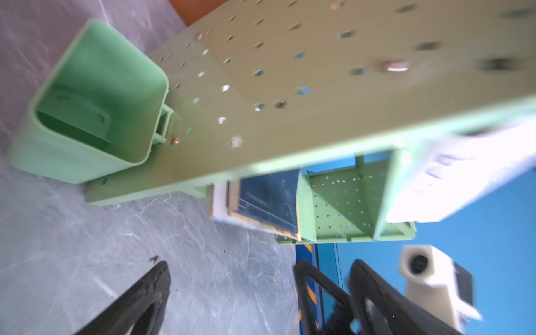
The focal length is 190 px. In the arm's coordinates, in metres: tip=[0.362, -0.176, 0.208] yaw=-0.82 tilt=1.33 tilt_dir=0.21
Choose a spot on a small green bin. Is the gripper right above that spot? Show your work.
Small green bin: at (95, 122)
Spot straight below the gripper: (68, 273)
Offset right in the image ≈ -0.035 m (measured in the arm's xy plane; from this camera angle, the point appears right of the landing spot)
Offset up in the image ≈ 0.130 m
Image right, in the arm's axes = (cos(yaw), sin(yaw)) = (cos(-0.82), sin(-0.82)) = (0.682, -0.731)
Image up, in the arm's axes = (-sin(yaw), cos(yaw)) = (0.731, 0.682)
Move = offset right * image right + offset up * image up = -0.035 * (0.682, -0.731) + 0.130 * (0.731, 0.682) = (0.071, 0.114) m
Goal = tip + move = (0.362, -0.176) + (0.071, 0.114) = (0.433, -0.062) m
Length of the move = sqrt(0.071^2 + 0.114^2) = 0.134 m
Lined up (within 0.02 m)? 0.134 >= 0.02, so no
